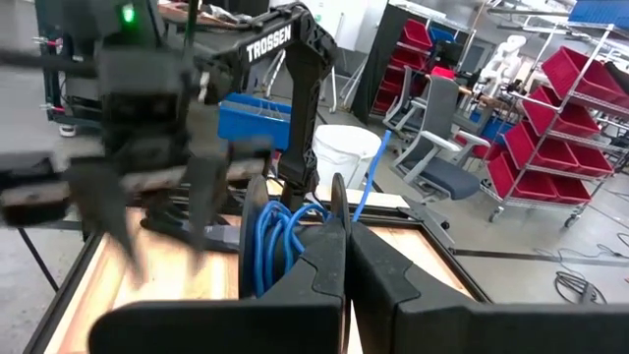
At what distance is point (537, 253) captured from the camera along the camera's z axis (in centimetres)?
270.1

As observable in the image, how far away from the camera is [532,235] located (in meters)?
2.99

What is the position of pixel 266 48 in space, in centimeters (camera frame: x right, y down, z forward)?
(-6.4, -17.0, 41.5)

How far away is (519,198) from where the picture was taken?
116.20 inches

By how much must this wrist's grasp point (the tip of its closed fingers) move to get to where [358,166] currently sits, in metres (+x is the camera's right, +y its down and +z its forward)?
(0.246, -0.091, 1.828)

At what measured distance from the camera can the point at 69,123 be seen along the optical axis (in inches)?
85.59

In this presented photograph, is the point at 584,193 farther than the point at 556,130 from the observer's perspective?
Yes

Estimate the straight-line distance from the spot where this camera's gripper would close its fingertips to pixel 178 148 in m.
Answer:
0.18

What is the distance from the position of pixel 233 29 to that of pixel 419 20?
16.635 feet

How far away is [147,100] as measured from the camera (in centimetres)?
22.0

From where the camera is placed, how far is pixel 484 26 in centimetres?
523.5

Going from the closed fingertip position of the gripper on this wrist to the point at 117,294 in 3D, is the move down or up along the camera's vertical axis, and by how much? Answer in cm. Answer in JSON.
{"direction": "down", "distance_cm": 15.0}

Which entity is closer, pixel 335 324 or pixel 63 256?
pixel 335 324

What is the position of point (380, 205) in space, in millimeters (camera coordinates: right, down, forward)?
(185, 75, 911)

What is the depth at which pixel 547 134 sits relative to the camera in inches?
106.76

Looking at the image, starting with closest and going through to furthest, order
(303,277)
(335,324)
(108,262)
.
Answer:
(335,324)
(303,277)
(108,262)

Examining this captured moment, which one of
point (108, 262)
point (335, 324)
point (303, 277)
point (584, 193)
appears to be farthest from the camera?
point (584, 193)

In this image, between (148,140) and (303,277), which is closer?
(303,277)

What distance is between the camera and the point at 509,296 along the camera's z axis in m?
2.06

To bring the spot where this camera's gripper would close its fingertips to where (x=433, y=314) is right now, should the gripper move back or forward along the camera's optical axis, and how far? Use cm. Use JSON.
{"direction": "back", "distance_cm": 6.5}

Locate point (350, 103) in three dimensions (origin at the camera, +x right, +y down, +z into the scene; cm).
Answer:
(54.4, -118.6, 504.1)

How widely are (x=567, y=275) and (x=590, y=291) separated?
179 millimetres

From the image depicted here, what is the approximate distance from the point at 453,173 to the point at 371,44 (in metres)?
3.41

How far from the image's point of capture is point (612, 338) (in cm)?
3.5

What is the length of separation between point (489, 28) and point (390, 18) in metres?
2.08

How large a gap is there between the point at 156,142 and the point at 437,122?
234.4cm

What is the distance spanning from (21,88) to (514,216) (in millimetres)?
4699
